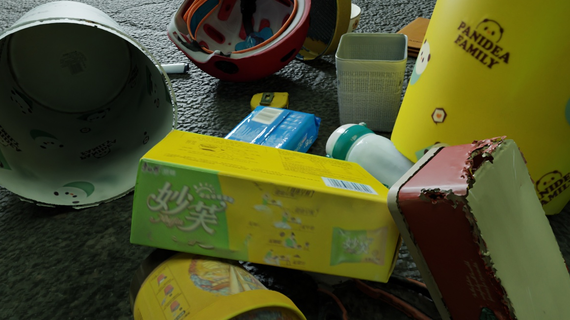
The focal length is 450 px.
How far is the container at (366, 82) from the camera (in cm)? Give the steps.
Edge pixels: (373, 33), (373, 131)
Physical size ≈ 13.6 cm
Size in pixels = 131 − 33 = 98 px
Distance = focal length × physical size ÷ size in pixels = 450 × 13.6 ÷ 98 = 62.4 cm
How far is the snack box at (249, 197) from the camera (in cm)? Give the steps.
Edge pixels: (134, 190), (399, 234)
Physical size ≈ 24.7 cm
Size in pixels = √((399 − 134)² + (234 − 190)²) = 269 px
Distance = focal length × physical size ÷ size in pixels = 450 × 24.7 ÷ 269 = 41.3 cm
